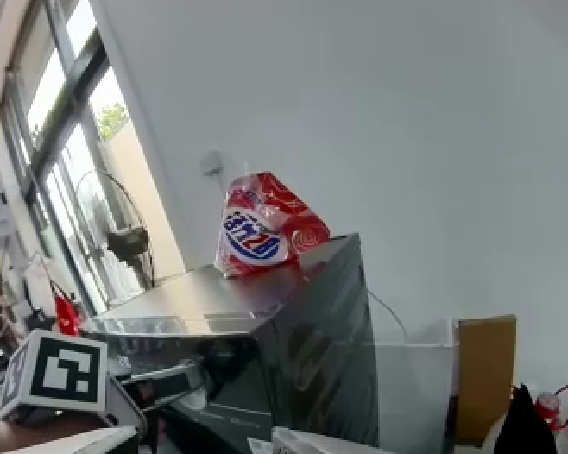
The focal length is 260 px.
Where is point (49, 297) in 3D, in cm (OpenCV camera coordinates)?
(-287.5, 71.4, 231.0)

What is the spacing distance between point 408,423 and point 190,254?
1182mm

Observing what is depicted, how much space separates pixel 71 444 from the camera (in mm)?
42

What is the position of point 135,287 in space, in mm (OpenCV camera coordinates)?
(-1309, 493, 2035)

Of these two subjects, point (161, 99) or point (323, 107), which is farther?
point (161, 99)

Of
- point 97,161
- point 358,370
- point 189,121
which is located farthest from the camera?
point 97,161

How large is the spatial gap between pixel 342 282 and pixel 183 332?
302mm

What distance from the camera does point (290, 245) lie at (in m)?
0.524

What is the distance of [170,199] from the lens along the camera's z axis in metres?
1.266

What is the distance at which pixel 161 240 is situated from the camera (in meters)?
1.768

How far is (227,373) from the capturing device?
0.809ft

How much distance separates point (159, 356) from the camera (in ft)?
0.949

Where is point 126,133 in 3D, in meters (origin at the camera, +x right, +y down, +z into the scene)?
(-1.116, -0.775, 1.782)

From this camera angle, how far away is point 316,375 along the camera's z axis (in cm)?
32.4

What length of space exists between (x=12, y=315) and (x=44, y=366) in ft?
15.026

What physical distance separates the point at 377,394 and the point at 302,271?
1.634ft

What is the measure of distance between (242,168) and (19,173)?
13.897 feet

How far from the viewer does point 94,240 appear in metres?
2.260

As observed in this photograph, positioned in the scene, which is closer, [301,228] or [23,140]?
[301,228]

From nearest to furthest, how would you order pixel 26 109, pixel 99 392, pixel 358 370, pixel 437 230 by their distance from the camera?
pixel 99 392
pixel 358 370
pixel 437 230
pixel 26 109

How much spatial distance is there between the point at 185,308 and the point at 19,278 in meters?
4.416

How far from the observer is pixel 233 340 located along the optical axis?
0.792 ft

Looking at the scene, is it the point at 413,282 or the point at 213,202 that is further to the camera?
the point at 213,202
